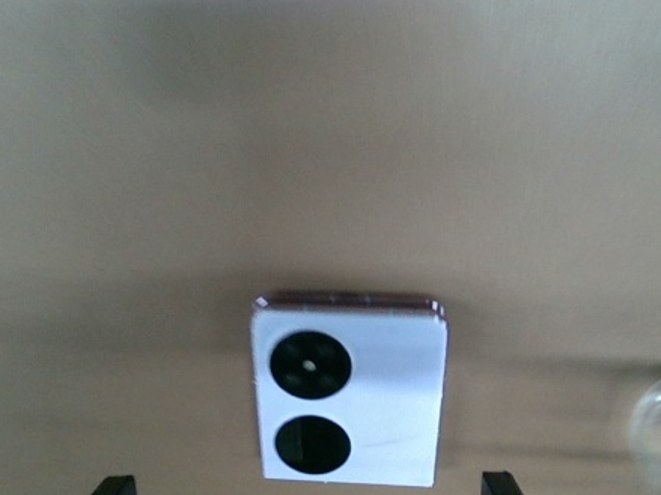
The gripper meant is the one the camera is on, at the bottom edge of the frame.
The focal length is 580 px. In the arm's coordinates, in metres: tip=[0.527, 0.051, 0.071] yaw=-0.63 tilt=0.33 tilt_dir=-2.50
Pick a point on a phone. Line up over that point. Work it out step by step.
Phone: at (348, 390)
Spot straight below the gripper: (336, 353)
Gap right in the image ≈ 0.005 m
Gap up in the image ≈ -0.016 m
Image right, in the arm's axes = (cos(yaw), sin(yaw)) = (cos(-0.63), sin(-0.63)) = (0.808, -0.589)
Image up, in the arm's axes = (-sin(yaw), cos(yaw)) = (0.589, 0.808)
Move = gap right × image right + gap up × image up = 0.005 × (0.808, -0.589) + (-0.016) × (0.589, 0.808) = (-0.005, -0.016) m
Target = tip + move = (0.527, 0.051) + (-0.005, -0.016) = (0.522, 0.035) m
Length of the move = √((-0.005)² + (-0.016)²) = 0.017 m
Lined up before moving (within 0.02 m)? 0.017 < 0.02, so yes
